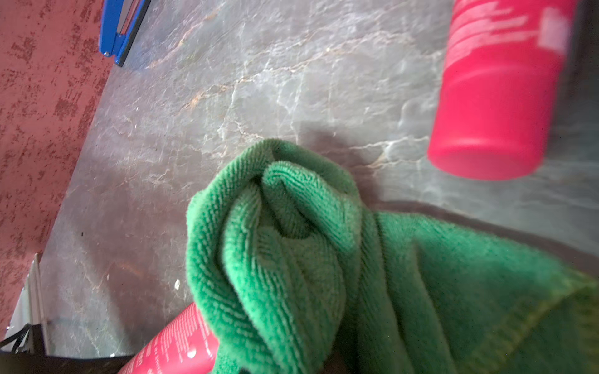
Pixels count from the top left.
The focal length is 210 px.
What distance separates the spot at x=406, y=177 from the camera? I need it in meters. Tell me briefly.
0.095 m from the camera.
does the spot at x=104, y=117 sit further than 0.2 m away from the lens
(Y/N)
Y
Who's farther from the camera here, the spot at x=73, y=257 or the spot at x=461, y=53? Tell me briefly.
The more distant is the spot at x=73, y=257.
what's the real distance the spot at x=461, y=53 to the spot at x=406, y=177
I need it in meters. Tell me briefly.
Approximately 0.046 m.
What's the depth of the spot at x=406, y=88 in this frame? I need it in meters. Tell me briefly.
I'd estimate 0.103 m.
